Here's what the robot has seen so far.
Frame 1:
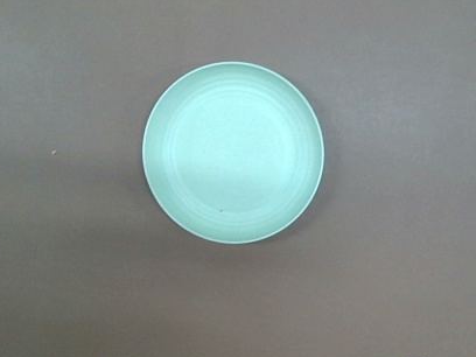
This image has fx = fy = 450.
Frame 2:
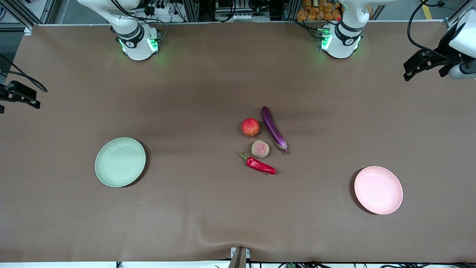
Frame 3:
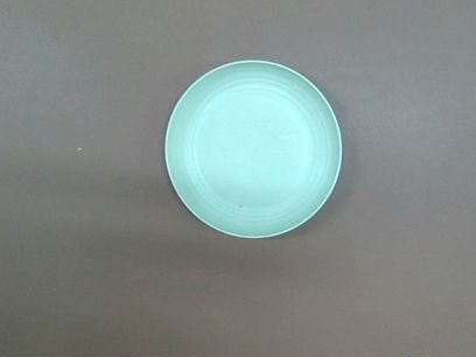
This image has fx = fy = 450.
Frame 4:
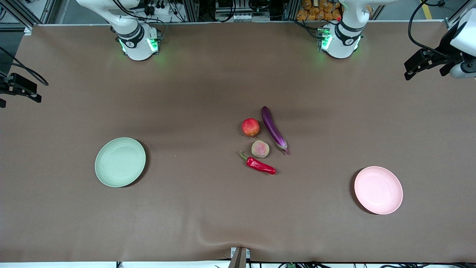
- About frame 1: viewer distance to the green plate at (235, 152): 0.58 metres
